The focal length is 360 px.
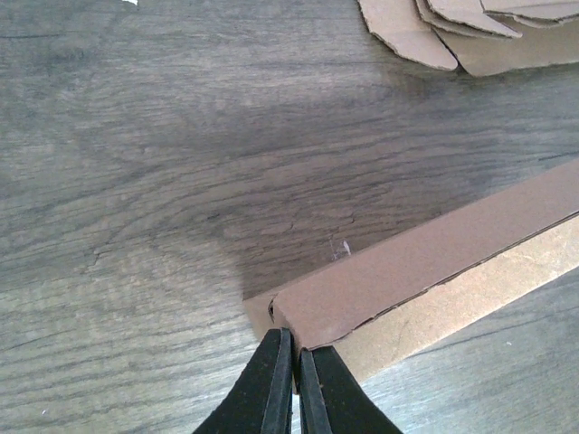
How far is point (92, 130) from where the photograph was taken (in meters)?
0.229

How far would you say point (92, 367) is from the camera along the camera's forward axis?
207mm

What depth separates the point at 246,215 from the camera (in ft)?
0.786

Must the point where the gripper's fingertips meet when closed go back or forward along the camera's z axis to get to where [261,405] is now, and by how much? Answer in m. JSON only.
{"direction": "back", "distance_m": 0.039}

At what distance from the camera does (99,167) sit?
0.226m

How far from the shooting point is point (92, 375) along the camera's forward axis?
0.206 metres

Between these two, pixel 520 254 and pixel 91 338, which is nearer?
pixel 520 254

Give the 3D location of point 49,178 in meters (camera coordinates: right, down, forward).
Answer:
(-0.152, -0.026, 0.219)

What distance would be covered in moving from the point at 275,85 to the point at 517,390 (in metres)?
0.286

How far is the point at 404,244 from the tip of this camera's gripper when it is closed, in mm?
57

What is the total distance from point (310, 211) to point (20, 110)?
0.648 feet

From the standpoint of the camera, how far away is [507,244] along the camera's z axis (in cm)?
11.7

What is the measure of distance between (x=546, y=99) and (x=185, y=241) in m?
0.327

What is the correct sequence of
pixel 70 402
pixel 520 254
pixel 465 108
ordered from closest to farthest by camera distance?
pixel 520 254 → pixel 70 402 → pixel 465 108

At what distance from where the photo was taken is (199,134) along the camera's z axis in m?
0.242

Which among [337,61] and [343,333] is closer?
[343,333]

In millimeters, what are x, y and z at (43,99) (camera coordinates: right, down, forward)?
(-161, -78, 226)

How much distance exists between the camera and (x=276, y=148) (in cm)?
25.1

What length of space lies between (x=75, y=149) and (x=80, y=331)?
0.371 ft

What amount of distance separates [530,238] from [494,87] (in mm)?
233

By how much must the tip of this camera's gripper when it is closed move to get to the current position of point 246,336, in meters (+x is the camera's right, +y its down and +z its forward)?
(-0.030, 0.040, 0.131)

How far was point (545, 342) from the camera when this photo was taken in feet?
0.881

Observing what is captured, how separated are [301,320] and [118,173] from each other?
0.617ft

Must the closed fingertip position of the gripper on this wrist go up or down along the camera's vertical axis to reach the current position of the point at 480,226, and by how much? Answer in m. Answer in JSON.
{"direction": "up", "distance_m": 0.032}

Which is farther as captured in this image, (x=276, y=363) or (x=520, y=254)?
(x=520, y=254)

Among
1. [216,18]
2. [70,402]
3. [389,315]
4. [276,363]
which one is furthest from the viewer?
[216,18]

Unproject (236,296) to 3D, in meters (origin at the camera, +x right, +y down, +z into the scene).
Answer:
(-0.037, 0.049, 0.230)
